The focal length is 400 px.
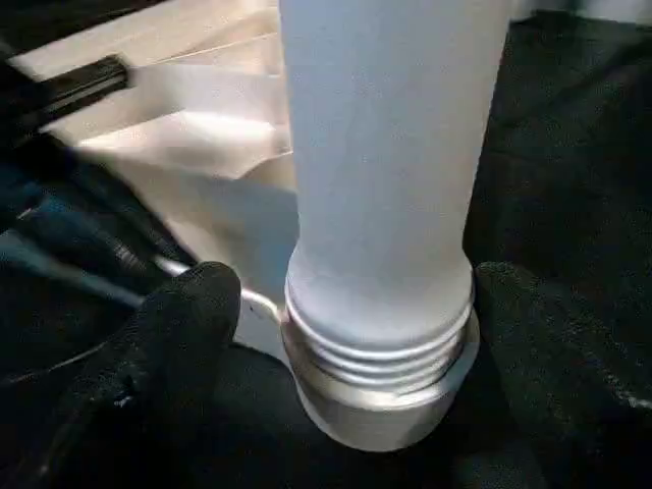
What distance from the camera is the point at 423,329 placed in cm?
8.1

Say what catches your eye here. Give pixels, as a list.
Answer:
- leg (388, 174)

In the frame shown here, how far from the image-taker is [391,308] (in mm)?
79

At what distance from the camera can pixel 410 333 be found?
3.18 inches
